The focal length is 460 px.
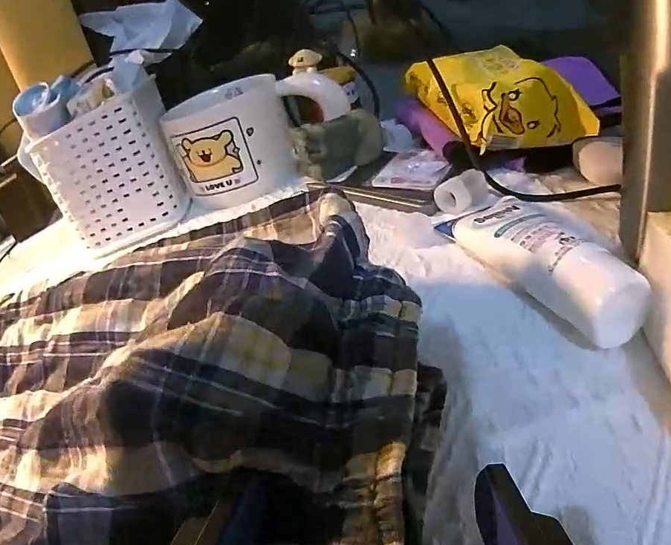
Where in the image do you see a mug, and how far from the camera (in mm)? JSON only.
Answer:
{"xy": [227, 141], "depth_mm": 311}

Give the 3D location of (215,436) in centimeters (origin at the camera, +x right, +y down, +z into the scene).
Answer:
(-3.1, 4.0, 10.7)

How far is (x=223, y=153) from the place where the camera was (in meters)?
0.314

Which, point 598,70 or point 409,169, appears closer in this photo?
point 409,169

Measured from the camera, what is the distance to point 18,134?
1.154 feet

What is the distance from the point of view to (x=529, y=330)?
0.169 meters

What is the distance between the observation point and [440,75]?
0.895 ft

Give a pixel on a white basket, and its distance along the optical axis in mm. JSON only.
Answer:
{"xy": [108, 178], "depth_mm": 307}

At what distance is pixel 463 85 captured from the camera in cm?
26.7

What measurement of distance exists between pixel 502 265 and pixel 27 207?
0.414 metres

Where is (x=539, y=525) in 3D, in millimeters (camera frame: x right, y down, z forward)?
(42, 50, 75)

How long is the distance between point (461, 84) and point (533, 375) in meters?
0.197

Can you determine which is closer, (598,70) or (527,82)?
(527,82)

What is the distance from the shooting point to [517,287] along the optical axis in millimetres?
189

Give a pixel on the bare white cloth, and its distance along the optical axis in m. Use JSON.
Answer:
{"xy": [599, 483], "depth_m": 0.113}

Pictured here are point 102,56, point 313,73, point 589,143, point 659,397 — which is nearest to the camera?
point 659,397

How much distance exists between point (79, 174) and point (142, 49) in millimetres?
131

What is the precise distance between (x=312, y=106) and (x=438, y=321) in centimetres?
21.8

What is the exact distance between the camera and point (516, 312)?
0.179 meters

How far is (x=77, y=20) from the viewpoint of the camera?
1.017 ft

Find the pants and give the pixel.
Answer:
(116, 371)
